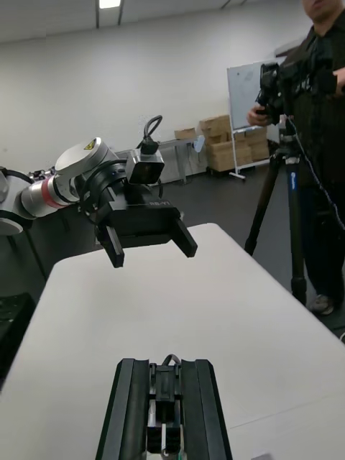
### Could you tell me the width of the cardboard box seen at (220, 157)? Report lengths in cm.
46.8

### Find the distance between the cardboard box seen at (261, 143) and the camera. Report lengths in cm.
511.5

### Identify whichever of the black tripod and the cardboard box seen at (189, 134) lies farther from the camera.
cardboard box

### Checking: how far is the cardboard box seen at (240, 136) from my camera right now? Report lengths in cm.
502.3

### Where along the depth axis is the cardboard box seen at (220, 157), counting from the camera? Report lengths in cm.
508.1

